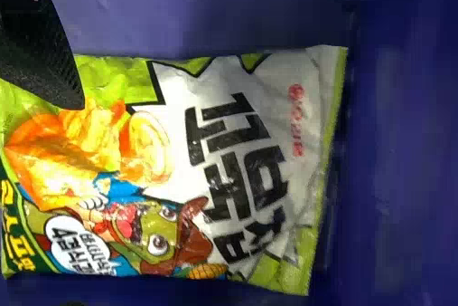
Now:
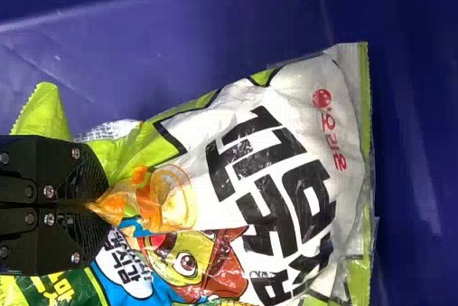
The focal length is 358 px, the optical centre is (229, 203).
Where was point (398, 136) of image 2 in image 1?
[363, 91]
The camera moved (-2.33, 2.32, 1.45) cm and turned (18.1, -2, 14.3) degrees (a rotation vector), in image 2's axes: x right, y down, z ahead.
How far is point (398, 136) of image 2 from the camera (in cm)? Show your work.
Match in image 1: (363, 91)
Lens distortion: small
With the camera's turn undone = (363, 91) rotated by (-18.1, 2, -14.3) degrees = (352, 176)
Parallax in x = 352 - 398 = -46 px
Pixels from centre = 352 - 229 = 123 px
Depth = (focal length * move right - pixels from centre * move ahead) / parallax = (358 * (-2.33) - 123 * 1.45) / (-46) = (-834.14 - 178.35) / (-46) = -1012.49 / (-46) = 22.0 cm
